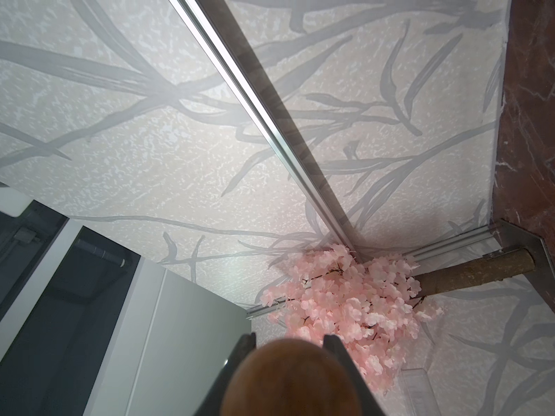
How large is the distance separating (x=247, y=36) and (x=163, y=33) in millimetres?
126

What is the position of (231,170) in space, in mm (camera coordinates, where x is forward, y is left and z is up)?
(541, 104, 80)

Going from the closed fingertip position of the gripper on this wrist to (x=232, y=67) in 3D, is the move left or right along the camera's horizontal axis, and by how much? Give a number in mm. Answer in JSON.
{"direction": "left", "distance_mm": 74}

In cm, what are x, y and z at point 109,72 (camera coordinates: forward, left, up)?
(39.9, 27.6, 20.8)

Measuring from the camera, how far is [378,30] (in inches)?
14.44

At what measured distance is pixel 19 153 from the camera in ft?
1.597

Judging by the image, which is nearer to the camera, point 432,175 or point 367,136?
point 367,136

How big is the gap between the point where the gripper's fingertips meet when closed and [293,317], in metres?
0.610

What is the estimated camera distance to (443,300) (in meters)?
0.701

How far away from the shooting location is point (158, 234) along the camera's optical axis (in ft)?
2.211

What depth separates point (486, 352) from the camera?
59.1 centimetres

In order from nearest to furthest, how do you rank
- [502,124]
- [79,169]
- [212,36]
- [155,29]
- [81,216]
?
[212,36], [155,29], [502,124], [79,169], [81,216]

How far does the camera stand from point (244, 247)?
0.738 m

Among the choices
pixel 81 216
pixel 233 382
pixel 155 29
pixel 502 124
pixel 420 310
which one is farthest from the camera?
pixel 81 216

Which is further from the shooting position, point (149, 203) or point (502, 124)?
point (149, 203)

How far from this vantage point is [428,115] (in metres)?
0.462

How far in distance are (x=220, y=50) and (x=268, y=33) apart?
82mm

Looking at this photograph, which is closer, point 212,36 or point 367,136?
point 212,36

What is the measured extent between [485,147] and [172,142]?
69.3 centimetres

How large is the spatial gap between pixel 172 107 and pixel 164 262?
493 millimetres

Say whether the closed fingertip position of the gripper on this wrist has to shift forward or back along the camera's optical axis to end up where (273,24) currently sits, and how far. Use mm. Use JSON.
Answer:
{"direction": "forward", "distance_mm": 266}

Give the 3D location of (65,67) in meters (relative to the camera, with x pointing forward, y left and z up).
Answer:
(0.392, 0.340, 0.210)

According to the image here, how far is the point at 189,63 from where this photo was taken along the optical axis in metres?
0.393

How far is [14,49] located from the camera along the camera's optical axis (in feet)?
1.220

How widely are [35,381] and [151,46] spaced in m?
2.248

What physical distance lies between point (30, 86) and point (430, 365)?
1068 millimetres

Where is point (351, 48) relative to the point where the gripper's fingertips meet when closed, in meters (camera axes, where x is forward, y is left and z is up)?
(0.288, -0.118, 0.298)
